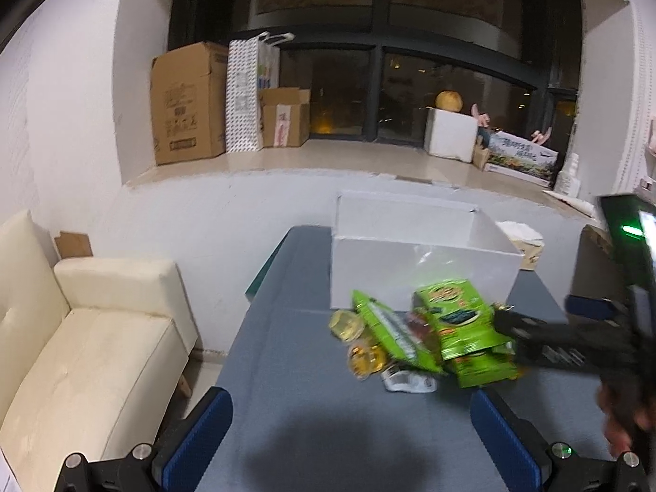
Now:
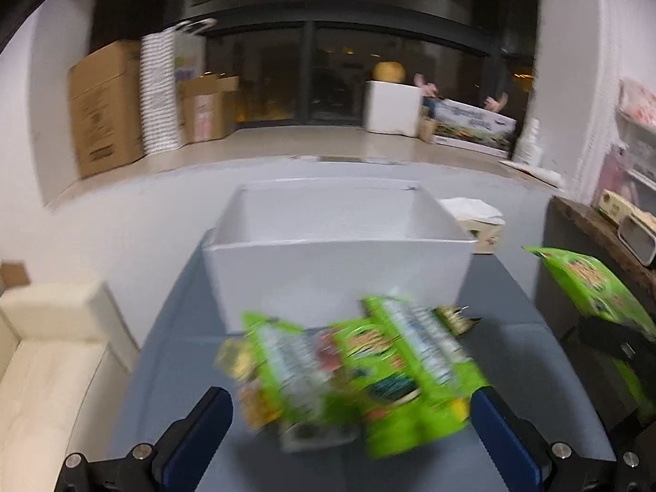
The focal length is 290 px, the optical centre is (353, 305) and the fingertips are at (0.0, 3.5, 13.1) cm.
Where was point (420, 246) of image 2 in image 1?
[482, 254]
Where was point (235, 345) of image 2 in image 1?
[346, 314]
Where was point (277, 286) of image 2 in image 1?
[377, 274]
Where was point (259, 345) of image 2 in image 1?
[370, 313]
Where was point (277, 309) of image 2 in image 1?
[374, 293]
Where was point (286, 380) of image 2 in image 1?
[396, 336]
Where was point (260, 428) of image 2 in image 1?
[366, 376]
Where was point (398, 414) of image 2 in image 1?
[474, 360]
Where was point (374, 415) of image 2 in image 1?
[457, 360]
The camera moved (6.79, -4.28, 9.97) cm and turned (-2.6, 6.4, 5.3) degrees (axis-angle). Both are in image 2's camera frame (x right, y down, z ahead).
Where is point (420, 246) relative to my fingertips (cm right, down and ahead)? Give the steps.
Same point in image 1: (482, 254)
Lens distortion: too large to triangulate
Estimated depth ≈ 28.7 cm
Right of the camera ≈ 6.8 cm
Down from the camera ≈ -6.0 cm
Offset = (right, down, depth) - fingertips = (6.8, -6.0, 28.7) - (0.0, 3.5, 13.1) = (6.8, -9.5, 15.6) cm
Between the fingers? no
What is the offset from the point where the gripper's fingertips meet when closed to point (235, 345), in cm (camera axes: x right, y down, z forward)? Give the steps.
Same point in image 1: (346, 314)
Lens distortion: too large to triangulate
Estimated depth ≈ 27.3 cm
Right of the camera ≈ -11.9 cm
Down from the camera ≈ 4.1 cm
Offset = (right, down, depth) - fingertips = (-11.9, 4.1, 27.3) - (0.0, 3.5, 13.1) = (-11.9, 0.6, 14.2) cm
Between the fingers? no
